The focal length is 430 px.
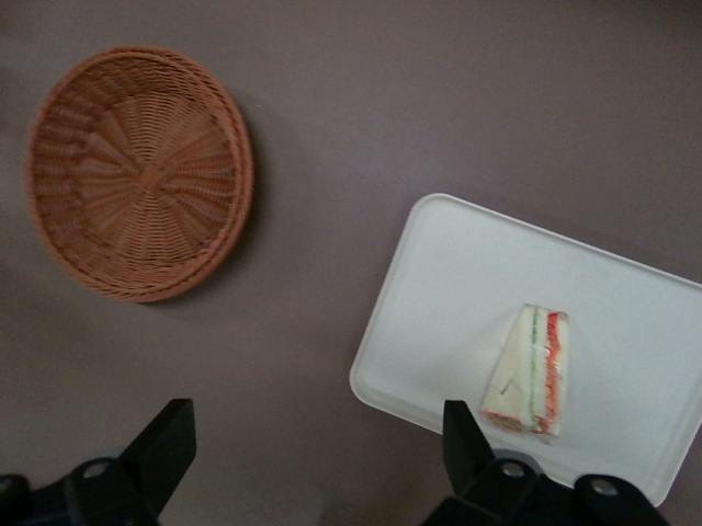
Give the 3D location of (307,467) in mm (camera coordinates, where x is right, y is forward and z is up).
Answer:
(-59, 537, -252)

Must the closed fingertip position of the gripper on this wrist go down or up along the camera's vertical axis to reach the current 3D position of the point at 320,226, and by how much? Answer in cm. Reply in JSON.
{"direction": "up", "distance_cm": 10.4}

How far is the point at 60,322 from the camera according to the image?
575mm

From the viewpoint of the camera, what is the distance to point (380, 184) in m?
0.505

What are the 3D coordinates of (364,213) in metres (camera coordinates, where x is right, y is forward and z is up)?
(0.013, 0.509, 0.066)

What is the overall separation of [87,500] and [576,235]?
501 mm

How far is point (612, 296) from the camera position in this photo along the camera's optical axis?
47.4cm

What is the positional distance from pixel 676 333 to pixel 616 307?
68 mm

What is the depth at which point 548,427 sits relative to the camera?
473mm

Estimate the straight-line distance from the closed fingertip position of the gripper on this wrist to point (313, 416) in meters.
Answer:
0.394

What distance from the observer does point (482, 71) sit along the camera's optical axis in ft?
1.581

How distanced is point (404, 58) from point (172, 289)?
0.379m

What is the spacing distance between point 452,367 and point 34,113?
0.635m

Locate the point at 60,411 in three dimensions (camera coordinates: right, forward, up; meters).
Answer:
(-0.404, 0.582, -0.197)

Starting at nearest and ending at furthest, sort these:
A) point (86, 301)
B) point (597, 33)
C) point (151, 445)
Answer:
point (151, 445) → point (597, 33) → point (86, 301)

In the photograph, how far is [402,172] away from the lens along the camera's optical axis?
50.1cm

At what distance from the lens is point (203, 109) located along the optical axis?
1.674ft

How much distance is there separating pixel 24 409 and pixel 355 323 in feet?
1.590

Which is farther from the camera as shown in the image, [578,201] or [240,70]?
[240,70]

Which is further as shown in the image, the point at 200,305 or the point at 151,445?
the point at 200,305

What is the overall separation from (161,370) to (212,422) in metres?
0.095

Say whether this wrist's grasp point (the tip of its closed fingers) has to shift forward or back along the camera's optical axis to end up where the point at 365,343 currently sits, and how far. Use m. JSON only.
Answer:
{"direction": "forward", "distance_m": 0.350}

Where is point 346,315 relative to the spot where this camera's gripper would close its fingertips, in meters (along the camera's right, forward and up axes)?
(0.002, 0.356, -0.004)

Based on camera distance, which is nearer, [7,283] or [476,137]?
[476,137]

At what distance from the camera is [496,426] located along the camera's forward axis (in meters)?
0.499

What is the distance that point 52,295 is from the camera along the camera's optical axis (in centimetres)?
57.4

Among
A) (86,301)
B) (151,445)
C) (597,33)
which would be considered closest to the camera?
(151,445)
